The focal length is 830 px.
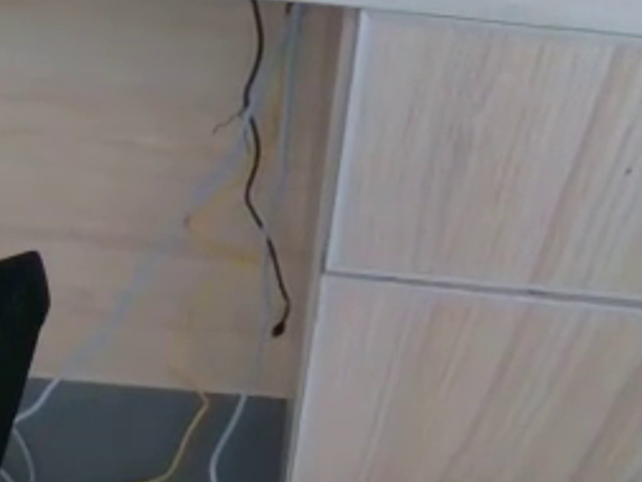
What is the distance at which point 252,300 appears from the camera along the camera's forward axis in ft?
3.73

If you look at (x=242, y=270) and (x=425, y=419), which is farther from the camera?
(x=242, y=270)

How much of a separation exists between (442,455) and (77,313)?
81.2 cm

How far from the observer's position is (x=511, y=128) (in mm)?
302

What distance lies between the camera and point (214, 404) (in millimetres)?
1268

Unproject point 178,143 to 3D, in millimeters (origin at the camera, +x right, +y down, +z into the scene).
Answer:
(-153, -105, 959)

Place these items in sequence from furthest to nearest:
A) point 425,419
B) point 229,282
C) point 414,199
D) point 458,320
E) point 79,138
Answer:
point 229,282, point 79,138, point 425,419, point 458,320, point 414,199

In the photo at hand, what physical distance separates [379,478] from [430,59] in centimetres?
28.0

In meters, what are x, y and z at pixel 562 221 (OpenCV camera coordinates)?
(0.093, -0.007, 0.332)

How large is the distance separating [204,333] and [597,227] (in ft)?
2.98

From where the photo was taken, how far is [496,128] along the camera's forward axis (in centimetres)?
30.3

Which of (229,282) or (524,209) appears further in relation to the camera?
(229,282)

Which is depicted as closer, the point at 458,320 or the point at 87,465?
the point at 458,320

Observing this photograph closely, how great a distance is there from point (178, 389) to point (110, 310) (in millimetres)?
194

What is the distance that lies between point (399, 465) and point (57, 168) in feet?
2.16

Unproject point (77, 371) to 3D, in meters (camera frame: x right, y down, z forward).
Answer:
(-0.357, 0.195, 1.268)

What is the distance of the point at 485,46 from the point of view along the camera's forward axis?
10.94 inches

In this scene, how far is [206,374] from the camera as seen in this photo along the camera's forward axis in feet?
4.13

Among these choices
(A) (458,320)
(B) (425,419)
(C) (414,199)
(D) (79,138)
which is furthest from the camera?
(D) (79,138)

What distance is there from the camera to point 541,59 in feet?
0.92

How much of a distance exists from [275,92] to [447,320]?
0.55 meters

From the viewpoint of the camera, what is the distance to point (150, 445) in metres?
1.22

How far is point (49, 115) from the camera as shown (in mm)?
943
